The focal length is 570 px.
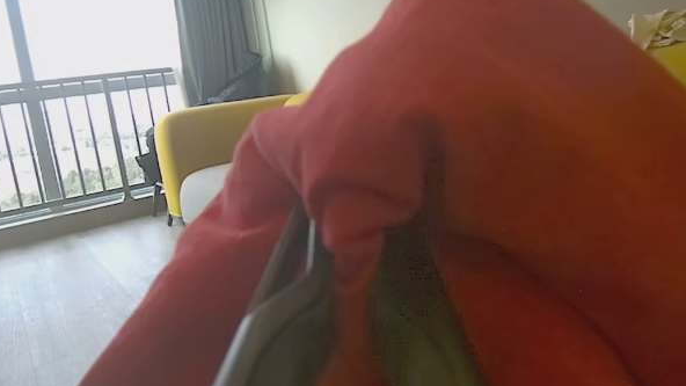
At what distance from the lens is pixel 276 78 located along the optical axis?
11.396ft

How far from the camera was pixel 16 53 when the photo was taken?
3.093 metres

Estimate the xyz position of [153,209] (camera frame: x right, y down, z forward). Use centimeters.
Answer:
(-109.5, 9.0, 337.0)

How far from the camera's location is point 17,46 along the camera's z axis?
3.090m

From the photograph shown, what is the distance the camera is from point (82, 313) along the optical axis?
1951 mm

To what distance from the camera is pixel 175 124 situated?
2691mm

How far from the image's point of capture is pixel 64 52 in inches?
126.67

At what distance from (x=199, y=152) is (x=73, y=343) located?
3.858ft

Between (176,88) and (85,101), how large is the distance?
1.726 feet

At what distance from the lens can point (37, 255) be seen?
2802 mm

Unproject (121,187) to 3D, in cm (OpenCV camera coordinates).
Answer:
(-131.3, -3.8, 344.1)

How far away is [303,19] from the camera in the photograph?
3.075 m

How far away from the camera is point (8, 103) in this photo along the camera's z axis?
309.4cm

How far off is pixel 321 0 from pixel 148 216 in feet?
5.092

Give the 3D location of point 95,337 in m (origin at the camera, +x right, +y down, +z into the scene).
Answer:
(-0.727, 0.424, 1.742)
